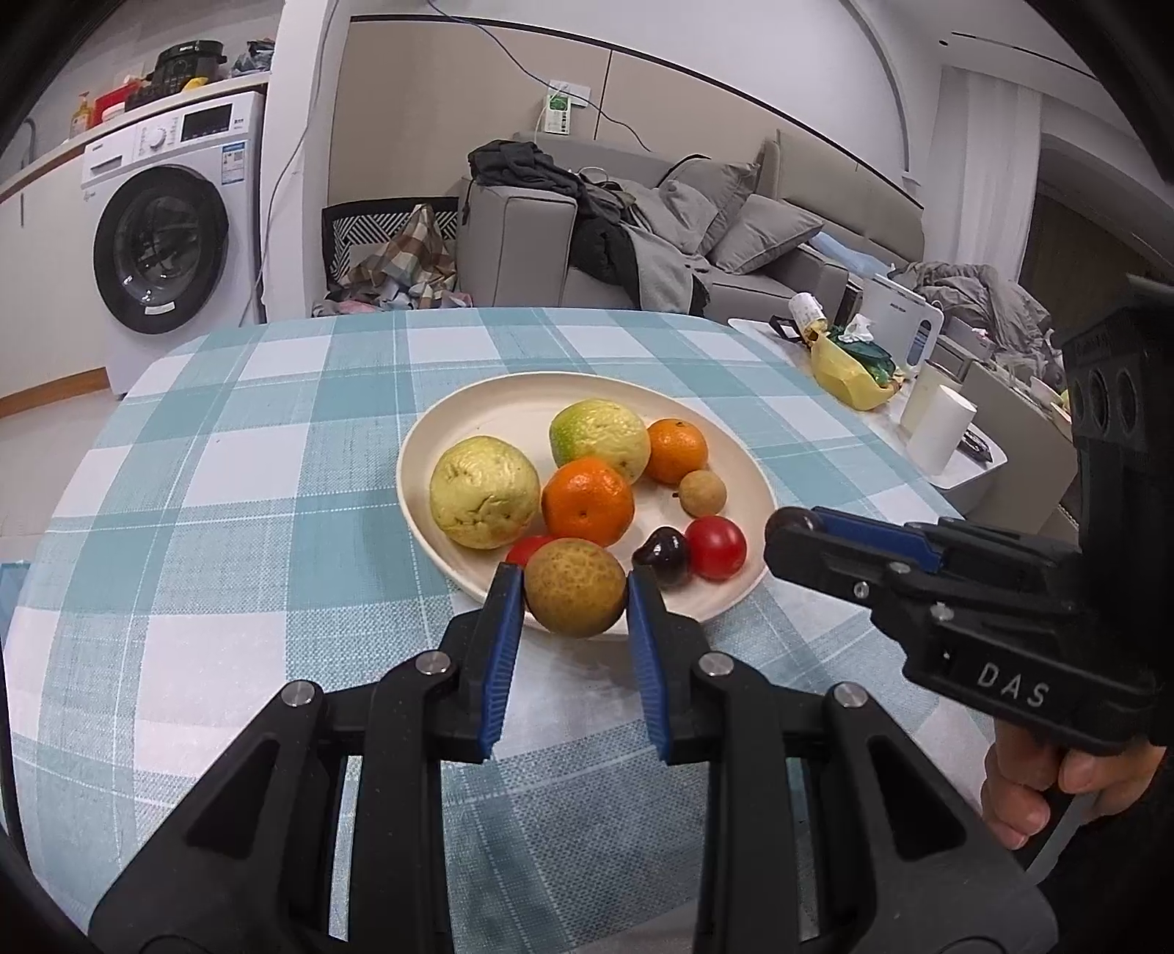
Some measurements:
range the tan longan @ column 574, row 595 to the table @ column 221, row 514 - 200 millimetres.
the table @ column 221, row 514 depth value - 182 millimetres.
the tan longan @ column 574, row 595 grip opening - 27 millimetres.
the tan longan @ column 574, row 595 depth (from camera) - 108 millimetres.
